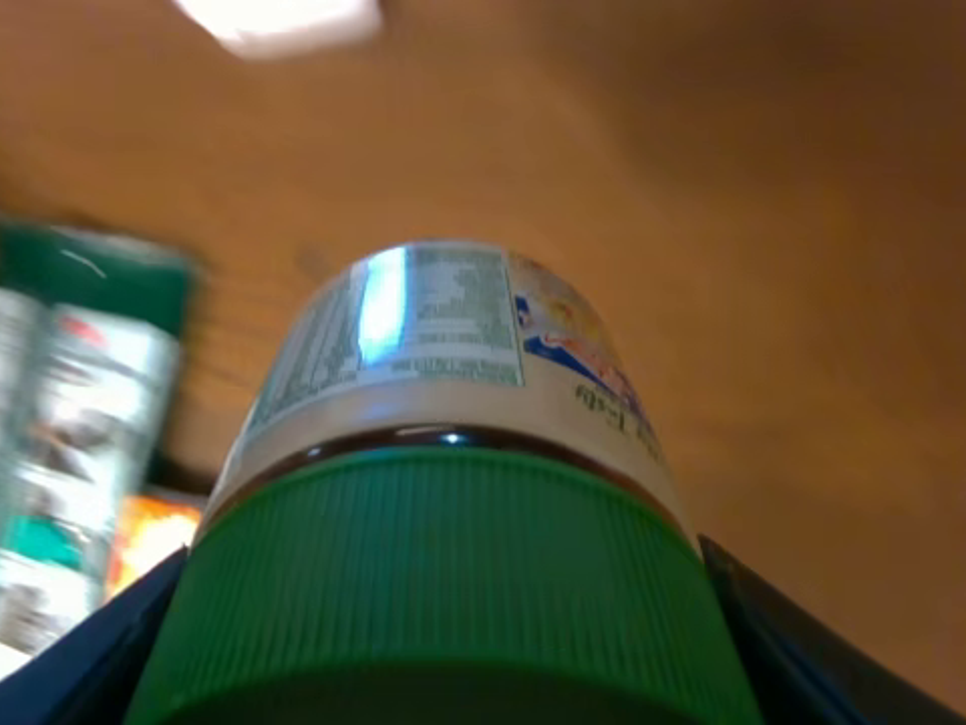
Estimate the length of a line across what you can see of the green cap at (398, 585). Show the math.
Actual size ≈ 5.7 cm
Endpoints: (179, 587), (708, 584)
Apparent size = √((708 - 179)² + (587 - 584)²) = 529 px
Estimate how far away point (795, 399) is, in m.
0.32
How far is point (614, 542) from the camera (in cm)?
6.4
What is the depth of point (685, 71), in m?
0.32
